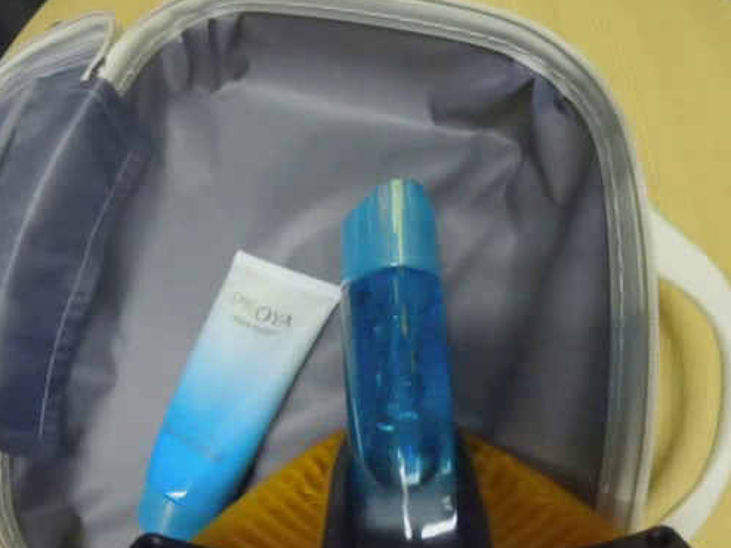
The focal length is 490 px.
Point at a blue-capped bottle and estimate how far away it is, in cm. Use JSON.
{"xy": [403, 440], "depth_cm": 13.3}
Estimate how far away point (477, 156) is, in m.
0.231
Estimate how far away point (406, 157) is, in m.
0.236
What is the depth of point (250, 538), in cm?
9.0
